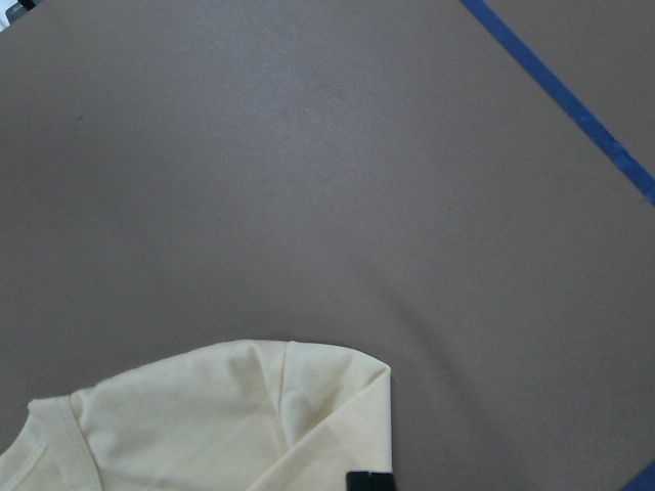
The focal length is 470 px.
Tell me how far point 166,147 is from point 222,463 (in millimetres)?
168

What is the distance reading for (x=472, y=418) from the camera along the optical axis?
225 millimetres

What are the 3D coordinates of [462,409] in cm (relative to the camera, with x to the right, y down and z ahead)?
(6.4, 7.9, 22.6)

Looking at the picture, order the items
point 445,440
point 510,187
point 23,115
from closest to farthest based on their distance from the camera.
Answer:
point 445,440, point 510,187, point 23,115

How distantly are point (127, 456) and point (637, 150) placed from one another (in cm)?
29.8

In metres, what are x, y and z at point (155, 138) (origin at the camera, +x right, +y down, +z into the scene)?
(-0.097, -0.059, 0.265)

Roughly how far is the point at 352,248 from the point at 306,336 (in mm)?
51

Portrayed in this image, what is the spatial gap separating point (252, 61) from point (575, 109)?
7.02 inches

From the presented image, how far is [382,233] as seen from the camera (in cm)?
24.6

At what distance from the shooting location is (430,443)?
8.83 inches

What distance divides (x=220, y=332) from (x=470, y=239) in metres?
0.136

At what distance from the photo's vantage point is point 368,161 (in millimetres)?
254

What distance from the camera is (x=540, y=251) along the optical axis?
23.8 cm

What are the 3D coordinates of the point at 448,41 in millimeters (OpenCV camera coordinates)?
(67, -113, 263)

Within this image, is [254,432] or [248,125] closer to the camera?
[254,432]

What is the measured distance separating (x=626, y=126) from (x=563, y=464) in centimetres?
17.3

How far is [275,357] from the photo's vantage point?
0.225 m

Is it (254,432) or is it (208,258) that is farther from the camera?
(208,258)

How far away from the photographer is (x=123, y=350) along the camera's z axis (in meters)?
0.244

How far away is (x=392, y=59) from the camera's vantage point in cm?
26.4

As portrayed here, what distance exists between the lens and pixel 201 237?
252 millimetres

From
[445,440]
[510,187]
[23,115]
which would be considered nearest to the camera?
[445,440]

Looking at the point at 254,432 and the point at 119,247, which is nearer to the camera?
the point at 254,432
